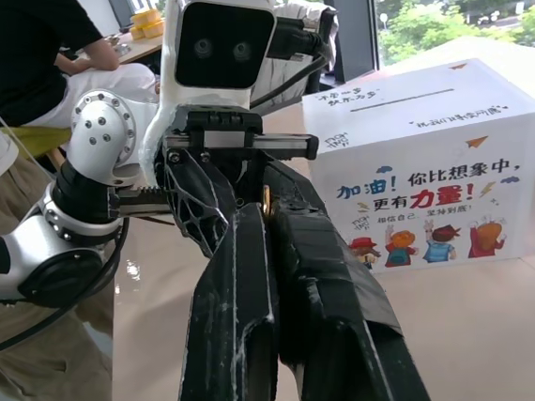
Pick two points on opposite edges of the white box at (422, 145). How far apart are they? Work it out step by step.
Actual size ≈ 18.4 cm
Endpoints: (415, 72), (435, 264)
Size in the image = √((435 − 415)² + (264 − 72)²) = 193 px
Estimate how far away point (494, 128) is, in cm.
26.8
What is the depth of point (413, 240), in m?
0.330
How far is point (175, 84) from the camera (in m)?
0.172
